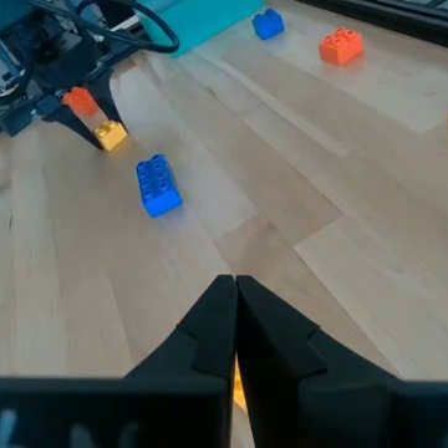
Input: gripper needs to back off from the orange-red block located at (342, 44) — up or down in the frame?
Output: Down
Input: is the orange-red block located at (342, 44) on the right of the claw?
Output: Yes
Input: left or right: the blue block located at (161, 197) position relative to gripper in the image?
Output: Left
